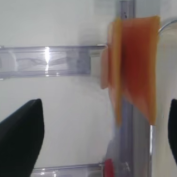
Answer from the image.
Is the cheese slices at (x=134, y=66) leftwards compared to the claw? (Y/N)
Answer: N.
How far forward is the cheese slices at (x=134, y=66), measured from the fingertips along where the gripper points?
Answer: 8.4 cm.
